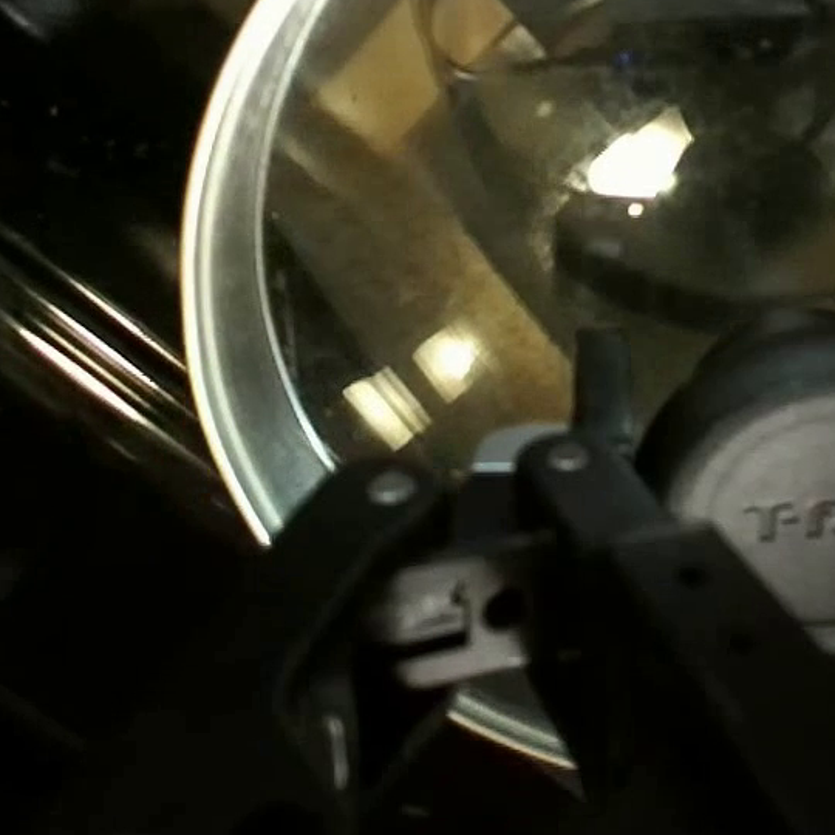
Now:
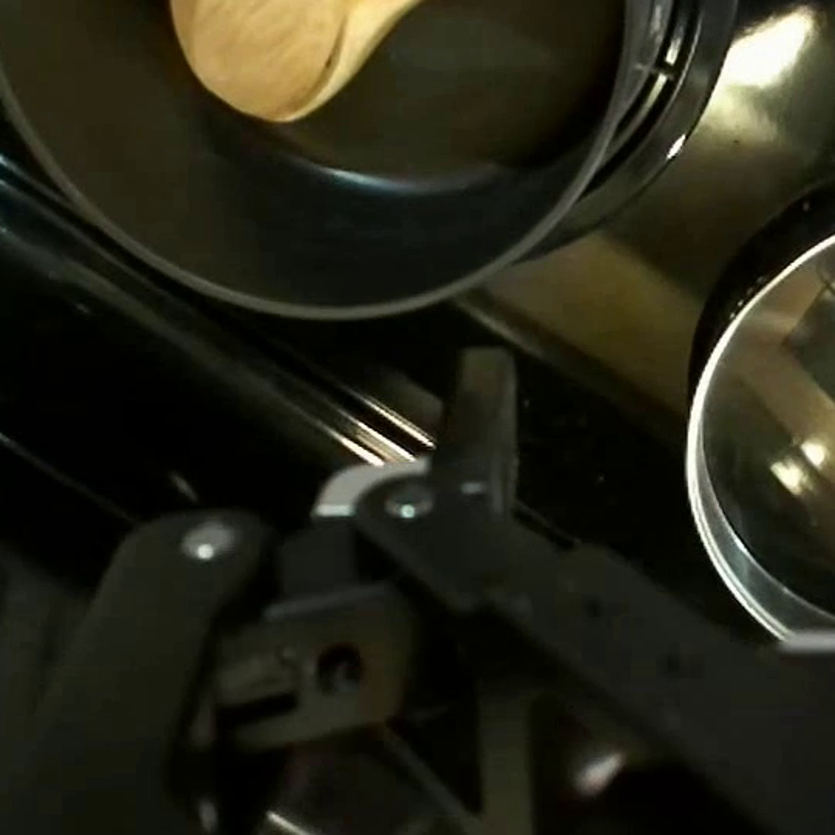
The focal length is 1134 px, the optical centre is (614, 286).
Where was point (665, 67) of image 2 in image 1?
out of view
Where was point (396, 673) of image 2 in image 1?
on the gripper
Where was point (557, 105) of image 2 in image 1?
out of view
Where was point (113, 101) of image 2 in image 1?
out of view
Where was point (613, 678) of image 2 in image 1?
on the gripper
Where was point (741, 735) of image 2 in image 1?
on the gripper
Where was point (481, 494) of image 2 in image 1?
on the gripper
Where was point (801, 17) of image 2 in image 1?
out of view
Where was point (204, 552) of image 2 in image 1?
on the gripper
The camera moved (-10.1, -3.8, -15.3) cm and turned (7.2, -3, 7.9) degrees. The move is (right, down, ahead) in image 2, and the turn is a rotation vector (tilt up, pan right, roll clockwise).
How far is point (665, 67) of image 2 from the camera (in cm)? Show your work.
Match in image 1: out of view, so can't triangulate
Depth ≈ 40.2 cm
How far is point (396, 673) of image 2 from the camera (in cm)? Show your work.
Match in image 1: it moves with the camera, so can't triangulate
Depth ≈ 11.5 cm
